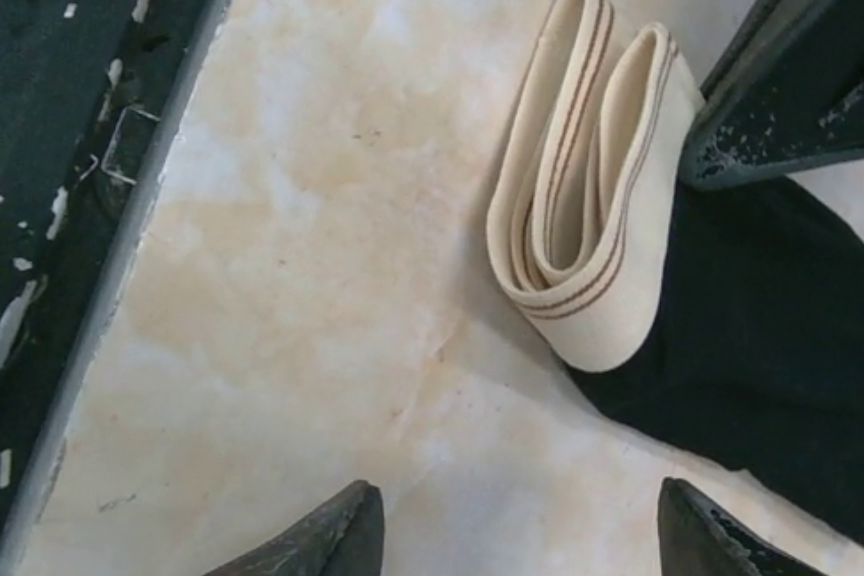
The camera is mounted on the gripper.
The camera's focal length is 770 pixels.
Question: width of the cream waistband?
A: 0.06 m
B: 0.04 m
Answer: B

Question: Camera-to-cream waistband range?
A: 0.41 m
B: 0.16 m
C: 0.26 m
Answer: B

